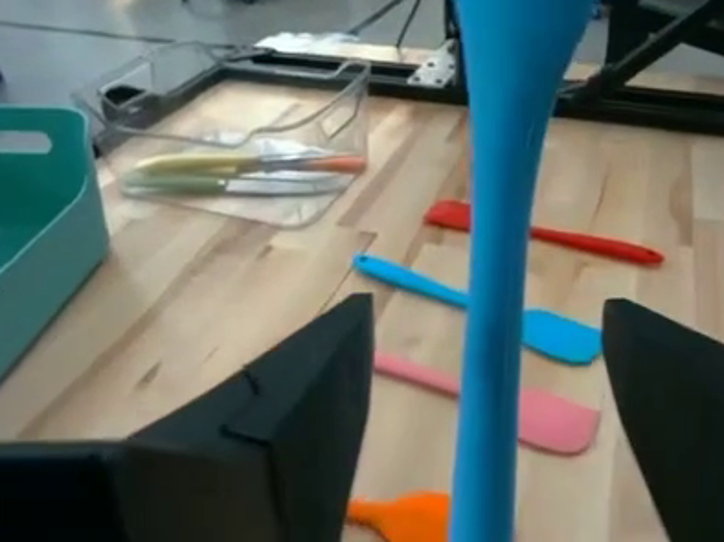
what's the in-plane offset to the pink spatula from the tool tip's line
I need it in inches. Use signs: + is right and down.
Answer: [2.5, 7.3]
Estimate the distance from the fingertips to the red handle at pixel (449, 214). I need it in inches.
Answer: 17.5
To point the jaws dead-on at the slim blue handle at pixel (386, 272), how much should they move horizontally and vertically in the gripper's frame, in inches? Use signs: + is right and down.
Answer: [-2.0, 5.8]
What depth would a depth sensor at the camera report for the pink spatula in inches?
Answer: 14.2
